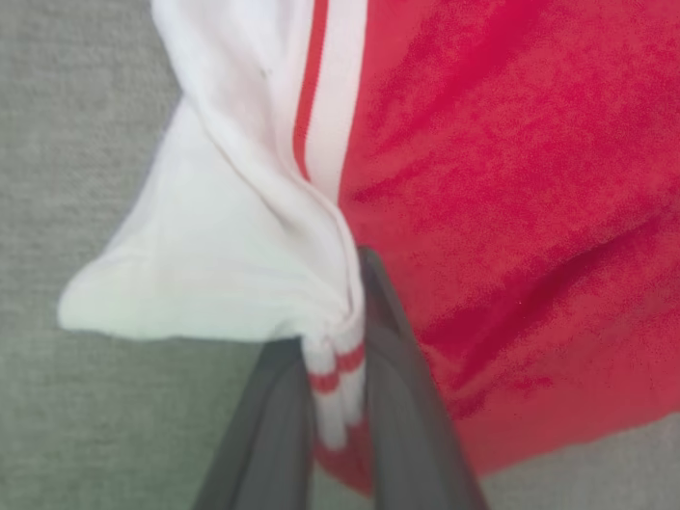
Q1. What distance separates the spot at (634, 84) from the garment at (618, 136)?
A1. The distance is about 17 mm.

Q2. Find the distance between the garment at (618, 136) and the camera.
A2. About 124 mm from the camera.

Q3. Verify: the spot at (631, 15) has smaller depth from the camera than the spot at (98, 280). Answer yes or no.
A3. No

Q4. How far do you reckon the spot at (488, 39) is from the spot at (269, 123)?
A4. Around 64 mm, point to point.

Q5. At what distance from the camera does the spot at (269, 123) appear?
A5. About 108 mm.

